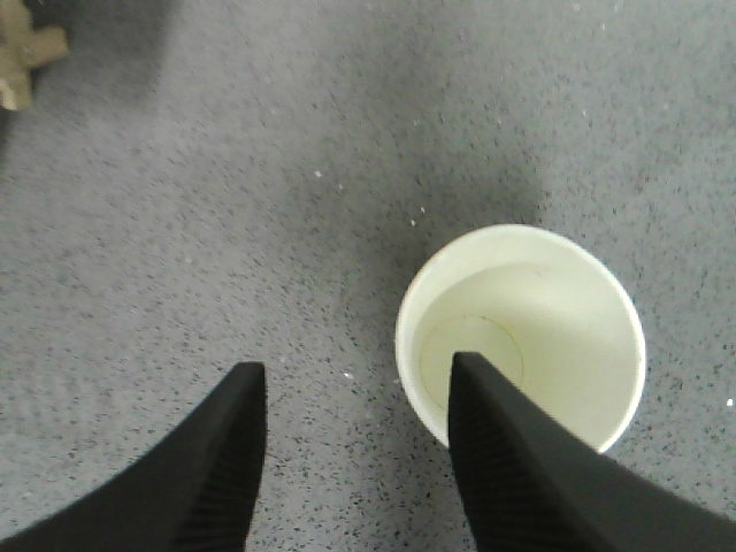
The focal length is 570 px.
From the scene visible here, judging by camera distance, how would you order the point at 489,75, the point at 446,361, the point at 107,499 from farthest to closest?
the point at 489,75 > the point at 446,361 > the point at 107,499

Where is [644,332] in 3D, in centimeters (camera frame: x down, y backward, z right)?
(4.6, -32.7, 16.7)

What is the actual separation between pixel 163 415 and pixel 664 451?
0.280 meters

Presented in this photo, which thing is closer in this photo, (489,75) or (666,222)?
(666,222)

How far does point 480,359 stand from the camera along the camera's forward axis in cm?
11.1

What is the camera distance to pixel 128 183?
0.370 meters

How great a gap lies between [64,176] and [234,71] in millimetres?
131

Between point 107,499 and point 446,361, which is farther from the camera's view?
point 446,361

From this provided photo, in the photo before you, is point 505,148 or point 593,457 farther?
point 505,148

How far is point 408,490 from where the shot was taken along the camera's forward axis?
31.1cm

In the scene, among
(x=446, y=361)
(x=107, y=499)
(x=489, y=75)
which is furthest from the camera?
(x=489, y=75)

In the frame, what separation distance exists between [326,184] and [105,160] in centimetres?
14.8

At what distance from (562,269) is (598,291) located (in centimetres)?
1.5

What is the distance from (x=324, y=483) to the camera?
12.38 inches

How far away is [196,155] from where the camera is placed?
0.372 m

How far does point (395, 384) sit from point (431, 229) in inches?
3.80

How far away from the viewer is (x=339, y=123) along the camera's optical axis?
373 millimetres

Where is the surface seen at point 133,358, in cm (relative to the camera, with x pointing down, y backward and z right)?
(6.3, -33.8, -13.1)

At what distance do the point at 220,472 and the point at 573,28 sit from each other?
1.286 feet

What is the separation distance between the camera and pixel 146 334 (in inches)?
13.47

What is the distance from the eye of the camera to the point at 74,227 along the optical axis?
363mm

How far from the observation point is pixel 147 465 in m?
0.078

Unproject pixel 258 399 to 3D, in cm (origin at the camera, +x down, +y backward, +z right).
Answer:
(2.9, -10.9, -1.9)
